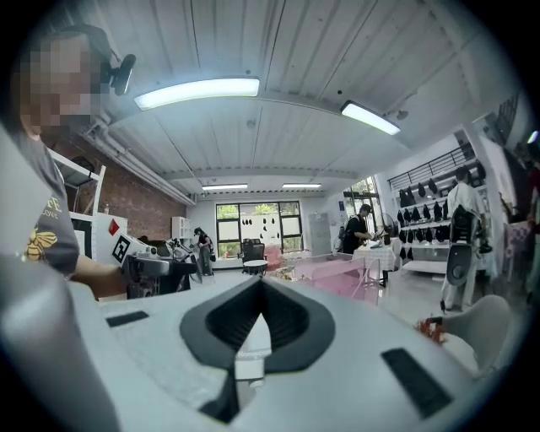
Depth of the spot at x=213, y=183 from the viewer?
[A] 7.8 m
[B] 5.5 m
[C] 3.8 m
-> [C] 3.8 m
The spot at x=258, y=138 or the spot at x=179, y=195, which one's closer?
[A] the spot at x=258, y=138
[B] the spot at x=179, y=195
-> [A] the spot at x=258, y=138
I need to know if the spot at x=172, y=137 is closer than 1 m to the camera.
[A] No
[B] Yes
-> [A] No
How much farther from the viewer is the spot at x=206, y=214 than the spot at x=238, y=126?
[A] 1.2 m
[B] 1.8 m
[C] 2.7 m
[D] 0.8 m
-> [C] 2.7 m
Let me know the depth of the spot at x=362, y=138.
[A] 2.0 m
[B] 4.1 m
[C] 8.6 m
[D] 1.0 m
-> [A] 2.0 m
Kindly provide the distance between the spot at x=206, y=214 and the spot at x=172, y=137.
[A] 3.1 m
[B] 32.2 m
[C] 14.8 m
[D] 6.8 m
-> [A] 3.1 m
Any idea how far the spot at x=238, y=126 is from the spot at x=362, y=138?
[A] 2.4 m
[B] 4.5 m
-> [A] 2.4 m
